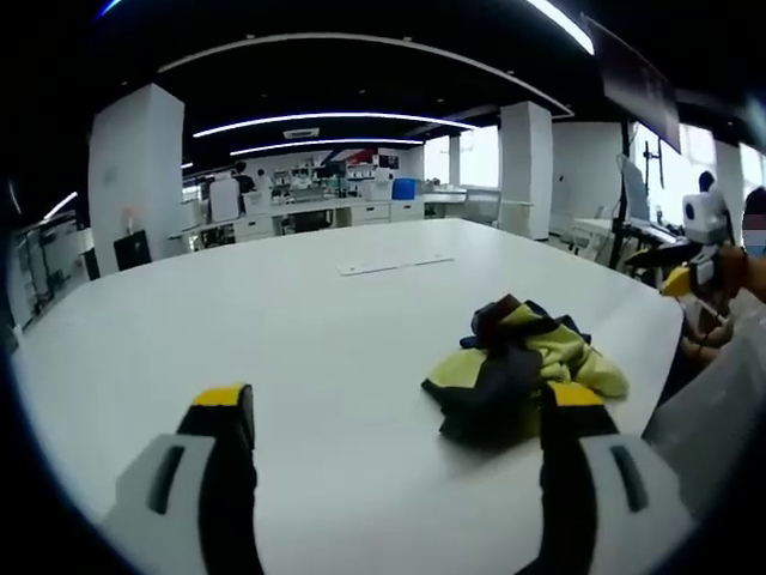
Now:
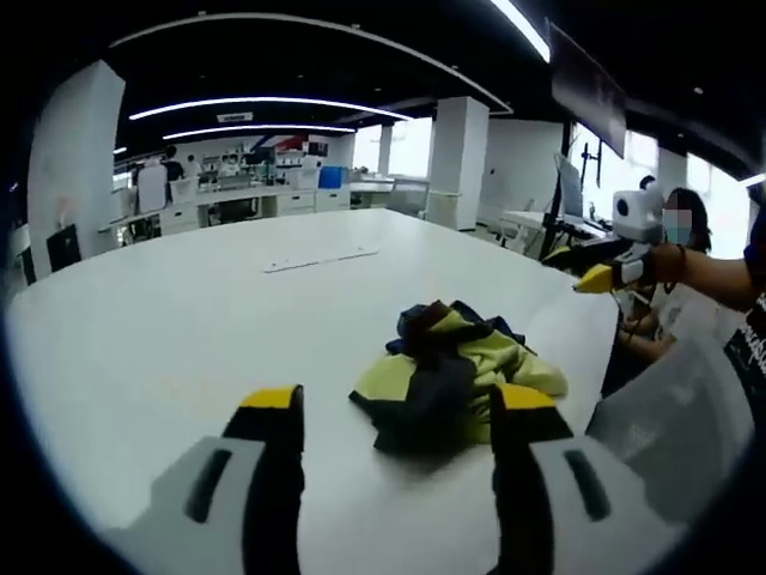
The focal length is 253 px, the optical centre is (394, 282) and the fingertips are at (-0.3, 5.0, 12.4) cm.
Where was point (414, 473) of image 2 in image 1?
[475, 459]
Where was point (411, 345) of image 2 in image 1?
[482, 337]
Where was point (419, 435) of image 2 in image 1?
[484, 422]
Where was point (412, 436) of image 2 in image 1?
[475, 423]
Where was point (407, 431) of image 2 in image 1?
[471, 418]
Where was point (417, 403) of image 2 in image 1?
[484, 391]
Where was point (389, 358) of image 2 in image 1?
[462, 352]
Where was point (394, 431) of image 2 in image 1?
[461, 418]
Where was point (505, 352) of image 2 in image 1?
[570, 347]
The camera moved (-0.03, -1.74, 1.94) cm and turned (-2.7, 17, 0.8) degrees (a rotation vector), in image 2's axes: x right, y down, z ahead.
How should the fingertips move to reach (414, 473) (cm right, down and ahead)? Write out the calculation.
In image 1: (475, 459)
Lens distortion: too large to triangulate
Estimated depth ≈ 16.1 cm
Right of the camera ≈ 1.7 cm
Down from the camera ≈ 15.4 cm
Offset = (right, down, depth) − fingertips = (1.7, 15.4, 16.1) − (-0.3, 5.0, 12.4) = (2.0, 10.4, 3.7) cm
Would the fingertips close on that exact spot? no
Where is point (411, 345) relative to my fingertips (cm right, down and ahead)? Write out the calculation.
In image 1: (482, 337)
Lens distortion: too large to triangulate
Estimated depth ≈ 24.8 cm
Right of the camera = (x − centre x) × depth / focal length = (411 − 394) × 24.8 / 253 = 1.7 cm
Down from the camera = (y − centre y) × depth / focal length = (345 − 282) × 24.8 / 253 = 6.2 cm
Offset = (right, down, depth) − fingertips = (1.7, 6.2, 24.8) − (-0.3, 5.0, 12.4) = (2.0, 1.2, 12.4) cm
Would the fingertips close on that exact spot? no
